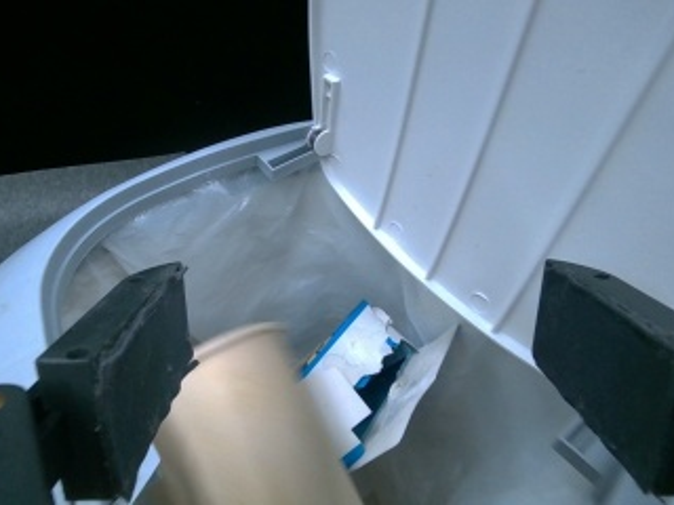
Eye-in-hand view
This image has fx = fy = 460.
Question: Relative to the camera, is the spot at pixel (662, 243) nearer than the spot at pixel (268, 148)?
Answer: yes

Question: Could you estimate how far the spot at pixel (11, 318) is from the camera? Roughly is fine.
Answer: approx. 130 millimeters

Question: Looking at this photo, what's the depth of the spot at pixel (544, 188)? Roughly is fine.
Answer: approx. 131 millimeters

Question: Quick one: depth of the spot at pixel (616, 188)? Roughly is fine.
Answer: approx. 116 millimeters

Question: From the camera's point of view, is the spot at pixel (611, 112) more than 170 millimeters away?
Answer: no

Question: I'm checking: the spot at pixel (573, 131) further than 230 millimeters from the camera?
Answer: no

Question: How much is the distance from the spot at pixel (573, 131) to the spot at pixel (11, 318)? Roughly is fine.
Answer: approx. 164 millimeters

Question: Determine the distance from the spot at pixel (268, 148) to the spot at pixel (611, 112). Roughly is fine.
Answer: approx. 138 millimeters

